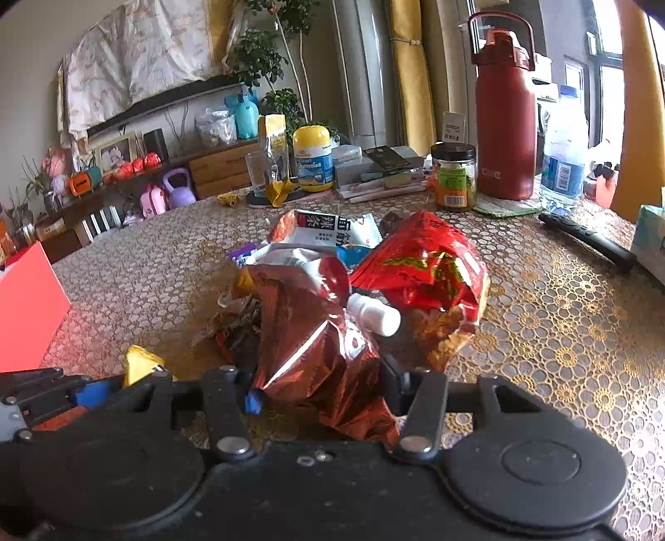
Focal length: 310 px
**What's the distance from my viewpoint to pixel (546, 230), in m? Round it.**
0.32 m

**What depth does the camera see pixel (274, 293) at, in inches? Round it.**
6 in

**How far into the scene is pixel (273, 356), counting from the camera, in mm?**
118 mm

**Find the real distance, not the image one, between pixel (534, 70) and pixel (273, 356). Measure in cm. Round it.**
50 cm

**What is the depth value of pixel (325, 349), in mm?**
122 mm

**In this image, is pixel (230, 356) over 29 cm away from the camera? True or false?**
False

